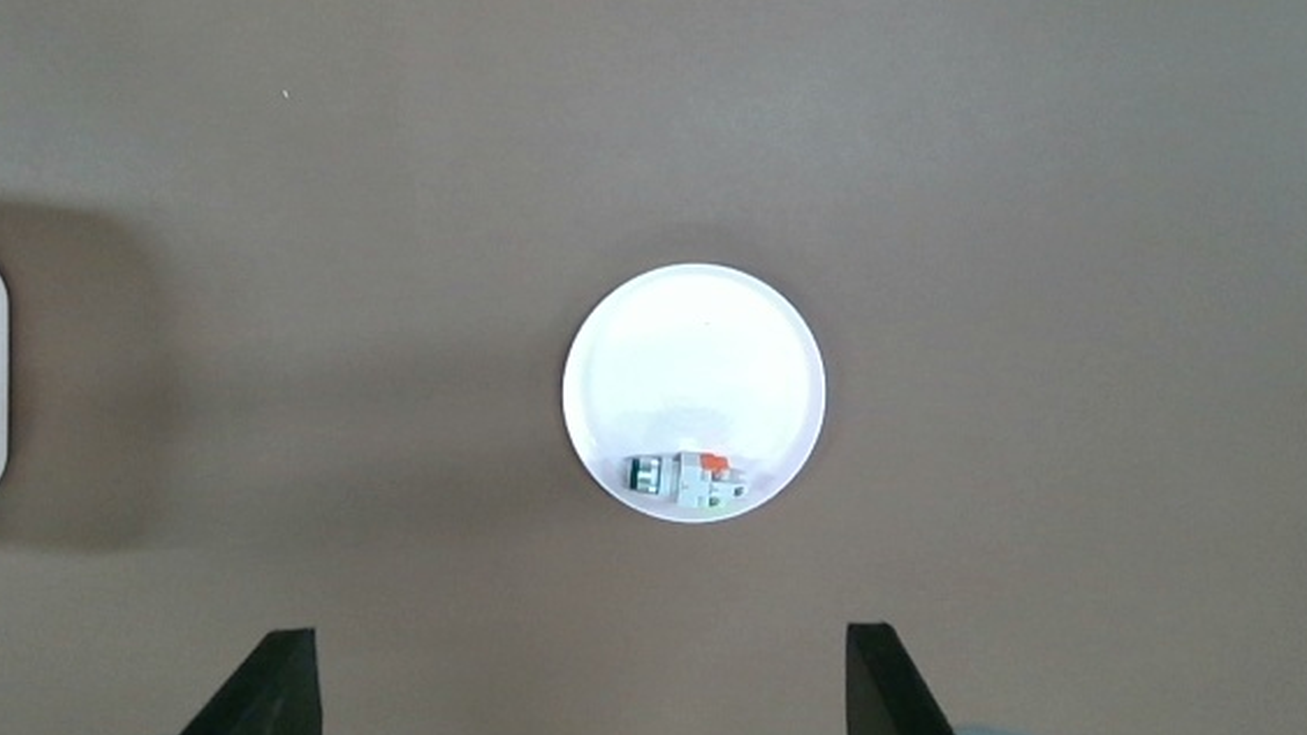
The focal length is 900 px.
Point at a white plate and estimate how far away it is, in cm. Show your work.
Pixel: (696, 360)
Opposite edges: (564, 393), (823, 393)
Apparent size = 823 - 564 = 259 px
Actual size ~ 18.4 cm
Depth = focal length * actual size / apparent size = 900 * 18.4 / 259 = 63.9 cm
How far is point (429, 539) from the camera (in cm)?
66.2
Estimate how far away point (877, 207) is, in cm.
63.2
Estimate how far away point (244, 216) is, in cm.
63.6
